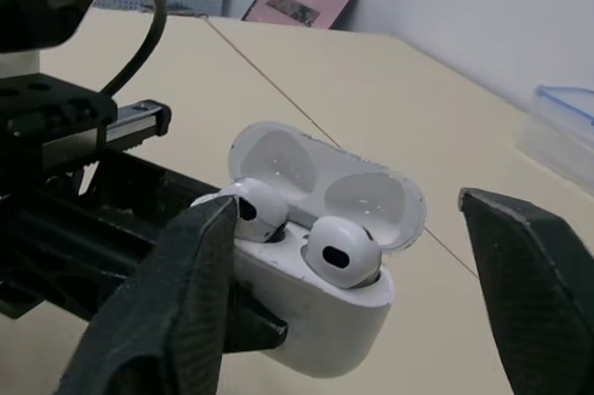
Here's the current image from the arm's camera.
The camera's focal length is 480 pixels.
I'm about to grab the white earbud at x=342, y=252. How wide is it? The real width of the white earbud at x=342, y=252 is roughly 17mm.
